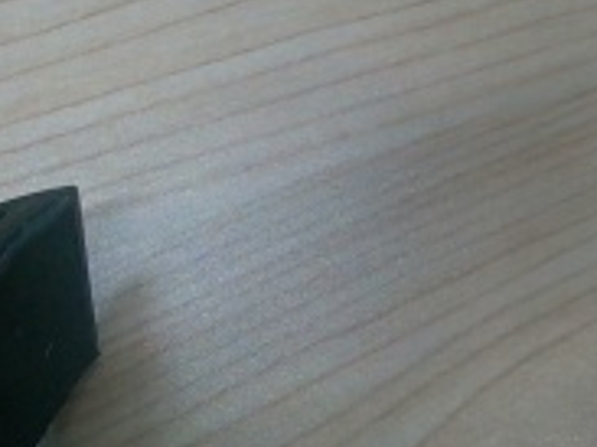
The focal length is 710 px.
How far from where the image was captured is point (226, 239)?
0.346 ft

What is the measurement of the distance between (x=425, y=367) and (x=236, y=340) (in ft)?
0.086

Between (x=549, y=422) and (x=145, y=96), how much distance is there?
0.256 ft

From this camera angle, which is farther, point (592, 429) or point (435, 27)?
point (435, 27)

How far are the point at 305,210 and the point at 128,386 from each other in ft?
0.113

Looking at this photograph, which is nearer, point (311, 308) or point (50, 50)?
point (311, 308)

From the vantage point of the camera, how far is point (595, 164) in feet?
0.344

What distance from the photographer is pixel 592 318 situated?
0.096 m

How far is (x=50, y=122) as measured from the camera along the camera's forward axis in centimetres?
11.5

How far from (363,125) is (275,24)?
0.025 m

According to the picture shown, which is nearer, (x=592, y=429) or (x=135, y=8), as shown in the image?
(x=592, y=429)

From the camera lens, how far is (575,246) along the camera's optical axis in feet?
0.329

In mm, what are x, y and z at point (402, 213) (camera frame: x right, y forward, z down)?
(16, 105, -1)

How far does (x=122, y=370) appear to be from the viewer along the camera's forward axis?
10.0 cm

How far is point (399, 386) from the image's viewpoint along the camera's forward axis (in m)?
0.095

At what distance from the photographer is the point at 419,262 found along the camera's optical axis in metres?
0.102

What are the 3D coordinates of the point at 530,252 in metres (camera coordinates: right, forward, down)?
(0.034, 0.101, 0.004)

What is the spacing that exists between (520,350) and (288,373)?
0.032m

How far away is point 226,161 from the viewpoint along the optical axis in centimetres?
11.0

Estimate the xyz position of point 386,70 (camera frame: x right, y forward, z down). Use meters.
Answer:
(0.015, 0.114, -0.025)
